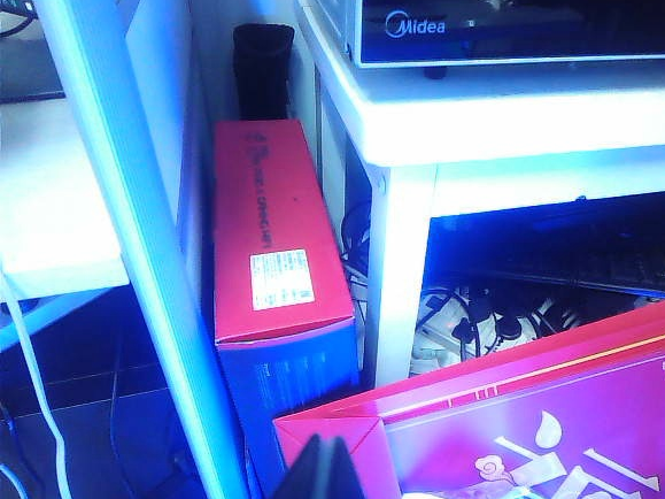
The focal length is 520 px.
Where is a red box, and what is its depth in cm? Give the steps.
Pixel: (276, 269)
Opposite edges: (215, 311), (351, 299)
Apparent span = √((351 − 215)² + (311 − 299)²) = 137 px
Physical span ≈ 10.9 cm
Distance from the camera = focal length × physical span ÷ apparent span = 520 × 10.9 ÷ 137 = 41.4 cm
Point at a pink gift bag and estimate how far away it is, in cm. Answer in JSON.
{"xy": [553, 416], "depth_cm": 47.4}
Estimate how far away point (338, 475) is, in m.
0.083
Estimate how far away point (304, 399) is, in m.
0.465
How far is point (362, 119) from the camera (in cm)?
35.4
